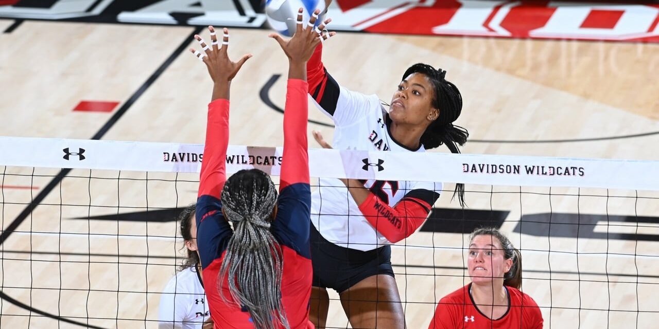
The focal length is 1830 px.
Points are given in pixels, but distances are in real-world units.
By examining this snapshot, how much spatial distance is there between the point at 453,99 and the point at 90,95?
1199 centimetres

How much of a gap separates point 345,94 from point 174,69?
13.2 m

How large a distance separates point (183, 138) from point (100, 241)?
398 cm

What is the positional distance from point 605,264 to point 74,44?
11.2m

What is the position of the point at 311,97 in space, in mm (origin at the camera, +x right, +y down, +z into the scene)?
(-103, -377, 10359)

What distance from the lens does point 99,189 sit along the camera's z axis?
695 inches

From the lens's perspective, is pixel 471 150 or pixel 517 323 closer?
pixel 517 323

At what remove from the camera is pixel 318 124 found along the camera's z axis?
20.6 m

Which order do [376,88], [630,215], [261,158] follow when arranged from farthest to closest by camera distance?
[376,88] → [630,215] → [261,158]

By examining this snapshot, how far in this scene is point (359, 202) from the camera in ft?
29.8

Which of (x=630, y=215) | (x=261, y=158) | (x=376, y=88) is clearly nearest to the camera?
(x=261, y=158)

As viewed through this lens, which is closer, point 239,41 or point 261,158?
point 261,158

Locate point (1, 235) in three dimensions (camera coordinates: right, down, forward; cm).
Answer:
(-267, 58, 1497)

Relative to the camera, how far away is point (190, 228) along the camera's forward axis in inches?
411

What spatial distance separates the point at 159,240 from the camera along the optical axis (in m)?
15.7

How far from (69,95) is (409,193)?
40.8 ft

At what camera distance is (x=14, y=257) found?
15172 mm

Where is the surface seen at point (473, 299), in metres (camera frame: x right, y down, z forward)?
(0.82, 0.78, 10.48)

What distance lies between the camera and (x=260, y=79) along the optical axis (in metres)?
22.5

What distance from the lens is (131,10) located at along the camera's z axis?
26.7 metres

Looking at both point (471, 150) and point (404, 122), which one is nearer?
point (404, 122)

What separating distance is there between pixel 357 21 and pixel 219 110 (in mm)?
18223

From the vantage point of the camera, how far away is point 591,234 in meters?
16.0
